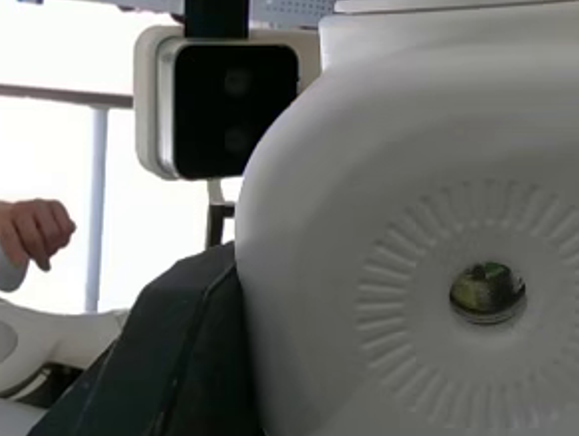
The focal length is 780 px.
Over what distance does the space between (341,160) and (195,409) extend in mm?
28

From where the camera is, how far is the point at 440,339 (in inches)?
3.44

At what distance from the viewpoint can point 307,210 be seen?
0.083m

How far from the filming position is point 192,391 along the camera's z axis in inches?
2.82

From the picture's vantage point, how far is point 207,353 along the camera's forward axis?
0.253ft

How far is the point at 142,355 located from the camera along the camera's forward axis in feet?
0.241

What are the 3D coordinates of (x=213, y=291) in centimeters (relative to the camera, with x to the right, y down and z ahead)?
(-0.7, 0.7, 8.2)

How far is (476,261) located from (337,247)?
1.5cm

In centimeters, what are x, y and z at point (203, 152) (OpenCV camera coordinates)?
(-2.4, -1.9, 23.2)

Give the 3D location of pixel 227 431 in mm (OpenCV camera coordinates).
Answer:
(-6, 22, 83)

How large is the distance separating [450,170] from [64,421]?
0.042 metres

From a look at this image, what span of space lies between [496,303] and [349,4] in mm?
38

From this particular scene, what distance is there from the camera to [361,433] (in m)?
0.091

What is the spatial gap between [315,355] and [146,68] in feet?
0.517

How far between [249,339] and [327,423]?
1.3cm

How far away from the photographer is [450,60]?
79 millimetres

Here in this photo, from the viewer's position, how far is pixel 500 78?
77 mm

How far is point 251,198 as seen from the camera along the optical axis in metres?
0.085
